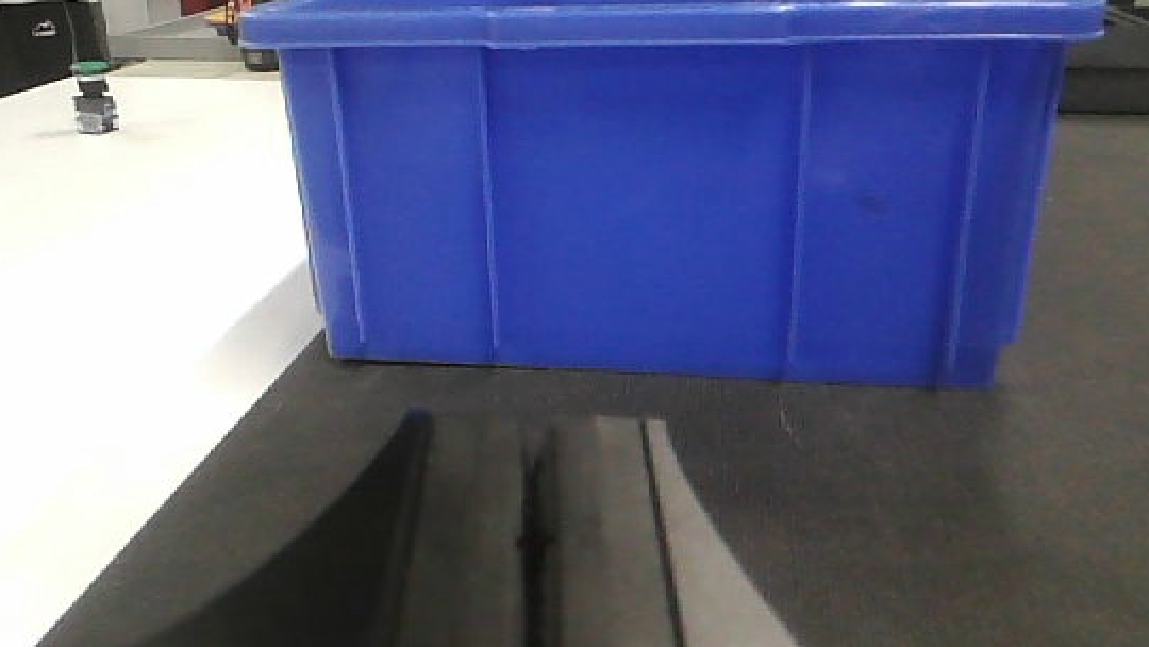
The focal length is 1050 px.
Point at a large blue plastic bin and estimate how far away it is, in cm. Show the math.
Location: (684, 158)
Endpoints: (289, 132), (1048, 166)
Size in pixels = sqrt((1048 - 289)^2 + (166 - 132)^2) = 760 px
Physical size: about 31.9 cm
Depth = focal length * physical size / size in pixels = 1050 * 31.9 / 760 = 44.1 cm
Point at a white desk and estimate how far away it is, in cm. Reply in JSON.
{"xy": [47, 307], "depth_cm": 63.9}
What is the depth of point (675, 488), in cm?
10.3
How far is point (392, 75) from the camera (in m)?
0.446
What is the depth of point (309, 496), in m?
0.406
